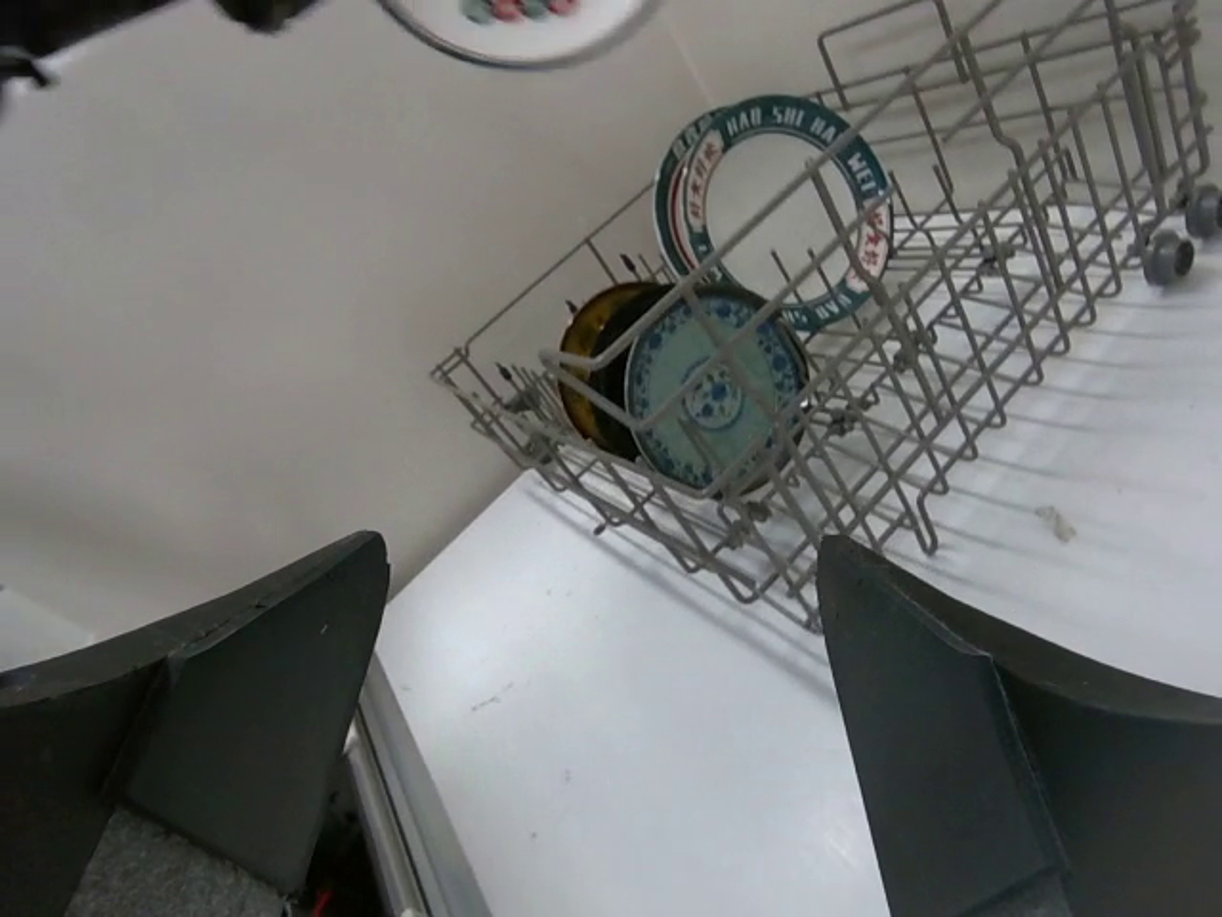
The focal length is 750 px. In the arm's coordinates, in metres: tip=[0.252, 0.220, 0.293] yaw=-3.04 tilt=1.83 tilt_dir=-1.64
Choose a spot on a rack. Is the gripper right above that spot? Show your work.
Rack: pixel (1045, 148)
Spot straight below the gripper: below the picture
Gap right in the picture ≈ 0.209 m
Gap up in the picture ≈ 0.320 m
Picture right, in the arm's axes = (cos(yaw), sin(yaw)) = (cos(-3.04), sin(-3.04)) = (-0.995, -0.101)
Picture up, in the arm's axes = (-sin(yaw), cos(yaw)) = (0.101, -0.995)
Move = gap right × picture right + gap up × picture up = 0.209 × (-0.995, -0.101) + 0.320 × (0.101, -0.995) = (-0.176, -0.340) m
Goal = tip + move = (0.252, 0.220) + (-0.176, -0.340) = (0.076, -0.120) m
Length of the move = √((-0.176)² + (-0.340)²) = 0.383 m
Lined up (within 0.02 m)? 0.383 ≥ 0.02, so no
